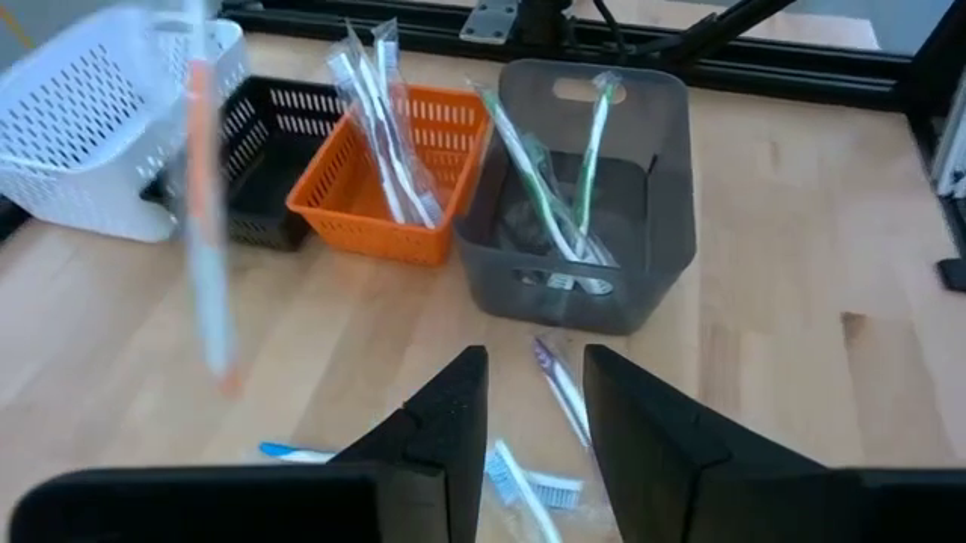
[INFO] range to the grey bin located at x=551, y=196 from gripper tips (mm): 238
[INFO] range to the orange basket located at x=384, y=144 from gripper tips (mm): 297
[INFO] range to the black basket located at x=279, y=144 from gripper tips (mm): 415
